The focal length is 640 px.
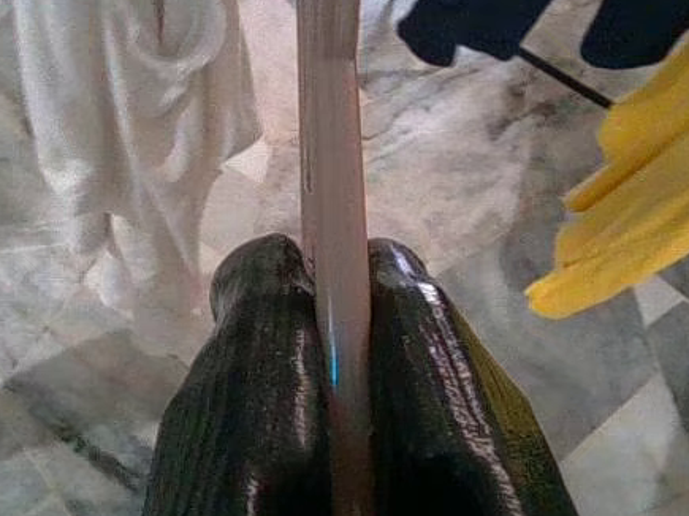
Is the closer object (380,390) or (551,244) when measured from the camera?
(380,390)

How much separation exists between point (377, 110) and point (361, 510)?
1016 millimetres

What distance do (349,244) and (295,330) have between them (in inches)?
0.57

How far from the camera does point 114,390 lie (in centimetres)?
76.1

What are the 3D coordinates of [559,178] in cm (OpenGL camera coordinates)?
(35.5, 13.3, -107.5)

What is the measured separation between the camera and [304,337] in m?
0.069

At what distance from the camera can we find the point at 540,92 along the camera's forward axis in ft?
3.794

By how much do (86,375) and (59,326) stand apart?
0.237 ft

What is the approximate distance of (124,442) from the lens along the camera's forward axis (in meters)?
0.739

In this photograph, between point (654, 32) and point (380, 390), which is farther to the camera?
point (654, 32)

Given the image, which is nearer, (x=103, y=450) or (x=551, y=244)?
(x=103, y=450)

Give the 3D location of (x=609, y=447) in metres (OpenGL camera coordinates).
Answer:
(0.357, -0.257, -0.885)

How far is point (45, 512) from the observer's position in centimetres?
69.0

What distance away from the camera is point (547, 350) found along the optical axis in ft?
3.023

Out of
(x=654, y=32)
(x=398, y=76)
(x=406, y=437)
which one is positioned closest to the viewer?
(x=406, y=437)

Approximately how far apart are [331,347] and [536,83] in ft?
3.919

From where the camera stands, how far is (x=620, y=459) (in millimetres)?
882

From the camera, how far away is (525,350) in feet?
2.999

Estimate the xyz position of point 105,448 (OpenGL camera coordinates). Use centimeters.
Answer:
(-27.8, -22.1, -73.1)

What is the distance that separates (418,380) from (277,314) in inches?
0.68

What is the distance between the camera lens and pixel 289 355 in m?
0.065

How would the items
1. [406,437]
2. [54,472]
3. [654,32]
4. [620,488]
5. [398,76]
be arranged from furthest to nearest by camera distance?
1. [398,76]
2. [620,488]
3. [54,472]
4. [654,32]
5. [406,437]

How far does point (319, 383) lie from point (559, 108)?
118.6 centimetres
